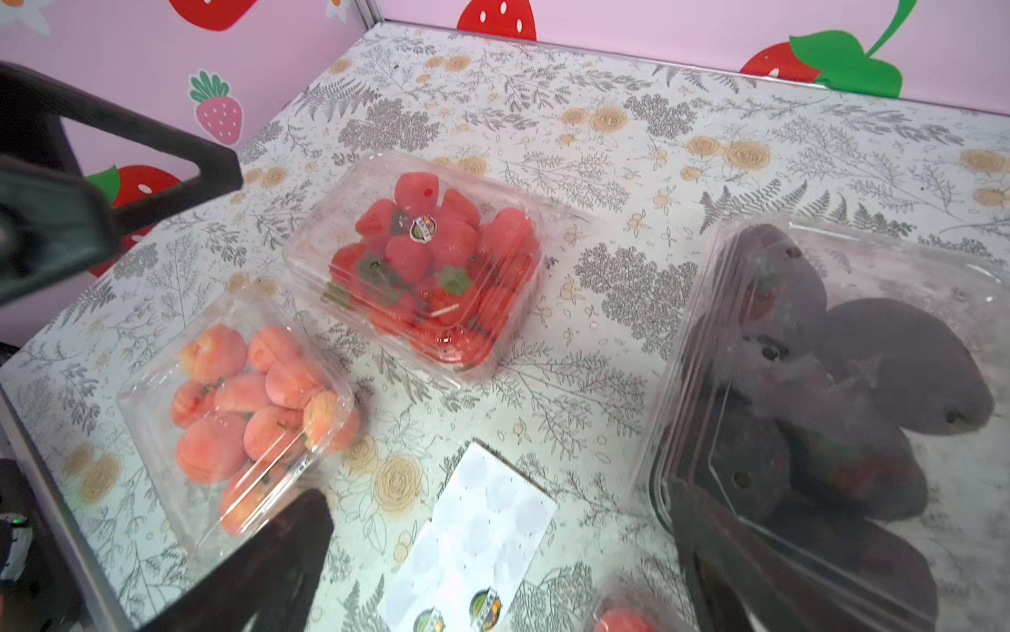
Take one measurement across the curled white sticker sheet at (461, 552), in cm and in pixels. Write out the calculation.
Physical span: about 7.5 cm
Opposite edges: (421, 529), (518, 585)
Span in pixels = sqrt((518 - 421)^2 + (585 - 529)^2) = 112 px
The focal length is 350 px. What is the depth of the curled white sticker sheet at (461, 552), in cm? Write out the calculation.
Distance from the camera = focal length * physical span / span in pixels = 350 * 7.5 / 112 = 23.4 cm
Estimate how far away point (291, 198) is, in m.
0.46
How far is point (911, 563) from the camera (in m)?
0.15
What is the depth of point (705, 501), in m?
0.09
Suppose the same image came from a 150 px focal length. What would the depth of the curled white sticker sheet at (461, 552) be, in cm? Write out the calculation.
Distance from the camera = focal length * physical span / span in pixels = 150 * 7.5 / 112 = 10.0 cm
